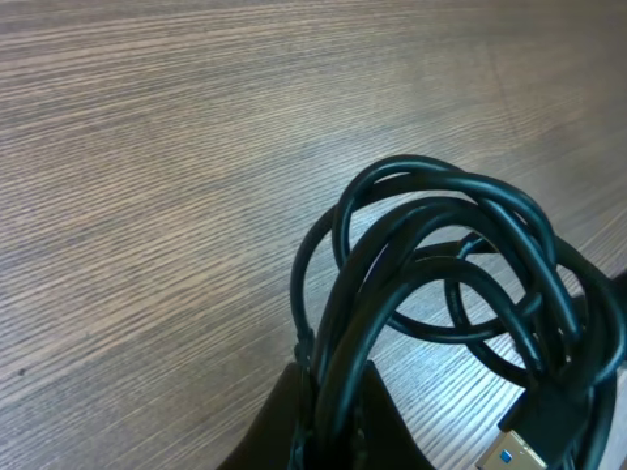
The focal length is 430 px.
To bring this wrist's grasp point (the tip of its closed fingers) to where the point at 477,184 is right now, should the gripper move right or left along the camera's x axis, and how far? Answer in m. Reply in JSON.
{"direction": "right", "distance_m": 0.042}

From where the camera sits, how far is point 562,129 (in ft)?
1.381

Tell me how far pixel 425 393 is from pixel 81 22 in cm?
29.7

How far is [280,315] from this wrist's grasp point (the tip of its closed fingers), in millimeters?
151

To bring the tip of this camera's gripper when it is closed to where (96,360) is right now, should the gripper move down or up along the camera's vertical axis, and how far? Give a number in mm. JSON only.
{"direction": "down", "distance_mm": 24}

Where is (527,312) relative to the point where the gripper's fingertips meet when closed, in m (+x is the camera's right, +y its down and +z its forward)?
(0.056, -0.012, 0.019)

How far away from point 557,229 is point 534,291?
12.77 inches

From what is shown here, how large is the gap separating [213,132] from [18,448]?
0.172 m

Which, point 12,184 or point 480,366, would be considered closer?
point 12,184

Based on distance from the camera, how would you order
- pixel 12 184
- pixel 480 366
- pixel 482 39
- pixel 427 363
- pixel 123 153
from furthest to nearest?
pixel 482 39
pixel 480 366
pixel 427 363
pixel 123 153
pixel 12 184

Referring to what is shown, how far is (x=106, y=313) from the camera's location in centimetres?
20.2

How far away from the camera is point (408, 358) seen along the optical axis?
284 millimetres

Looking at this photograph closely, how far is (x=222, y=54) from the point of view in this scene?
250 mm

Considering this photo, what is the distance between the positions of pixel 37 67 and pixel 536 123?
0.398m

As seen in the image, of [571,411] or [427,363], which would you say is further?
[427,363]

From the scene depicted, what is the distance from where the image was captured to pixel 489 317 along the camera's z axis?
0.315 metres

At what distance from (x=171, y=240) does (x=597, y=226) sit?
42.5cm

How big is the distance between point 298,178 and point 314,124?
0.128ft

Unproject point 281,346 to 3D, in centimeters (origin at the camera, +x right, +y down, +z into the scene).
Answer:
(-1.8, 6.3, 24.2)

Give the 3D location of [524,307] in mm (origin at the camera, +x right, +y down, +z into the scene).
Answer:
(59, 20, 114)

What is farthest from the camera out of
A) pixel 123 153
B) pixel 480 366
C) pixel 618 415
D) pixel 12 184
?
pixel 618 415

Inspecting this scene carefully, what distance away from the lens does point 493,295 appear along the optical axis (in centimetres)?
11.0

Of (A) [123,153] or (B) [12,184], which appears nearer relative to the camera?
(B) [12,184]

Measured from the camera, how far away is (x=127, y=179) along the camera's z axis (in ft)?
0.706

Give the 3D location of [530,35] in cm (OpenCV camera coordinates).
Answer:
(22.0, -20.2, 41.6)

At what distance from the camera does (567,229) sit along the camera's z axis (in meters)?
0.400

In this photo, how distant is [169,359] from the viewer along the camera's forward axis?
21.2 centimetres
